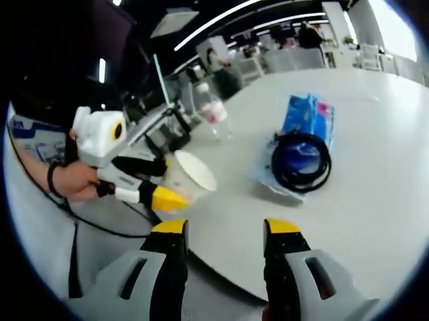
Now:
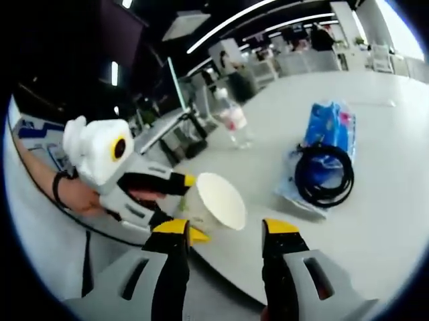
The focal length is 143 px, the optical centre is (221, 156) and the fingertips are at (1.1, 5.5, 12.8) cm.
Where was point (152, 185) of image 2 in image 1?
[139, 168]
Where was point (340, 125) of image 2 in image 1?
[317, 115]
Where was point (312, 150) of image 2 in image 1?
[288, 138]
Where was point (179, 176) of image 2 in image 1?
[162, 161]
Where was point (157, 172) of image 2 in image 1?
[144, 156]
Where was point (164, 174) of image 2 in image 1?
[150, 157]
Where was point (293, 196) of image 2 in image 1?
[270, 182]
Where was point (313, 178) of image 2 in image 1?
[290, 164]
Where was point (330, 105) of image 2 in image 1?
[307, 97]
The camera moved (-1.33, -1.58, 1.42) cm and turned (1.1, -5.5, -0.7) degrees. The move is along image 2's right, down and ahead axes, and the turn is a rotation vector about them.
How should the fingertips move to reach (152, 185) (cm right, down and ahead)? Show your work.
Same point in image 1: (139, 168)
Lens distortion: too large to triangulate
Depth ≈ 17.4 cm
Right of the camera ≈ -9.3 cm
Down from the camera ≈ 3.9 cm
From the fingertips = (right, down, depth) - fingertips = (-9.3, 3.9, 17.4) - (1.1, 5.5, 12.8) = (-10.4, -1.6, 4.6) cm
Between the fingers? no
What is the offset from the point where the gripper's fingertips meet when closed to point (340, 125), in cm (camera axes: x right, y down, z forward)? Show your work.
Same point in image 1: (317, 115)
Lens distortion: too large to triangulate
Depth ≈ 19.5 cm
Right of the camera ≈ 22.5 cm
Down from the camera ≈ -6.0 cm
From the fingertips = (right, down, depth) - fingertips = (22.5, -6.0, 19.5) - (1.1, 5.5, 12.8) = (21.4, -11.5, 6.7) cm
Between the fingers? no
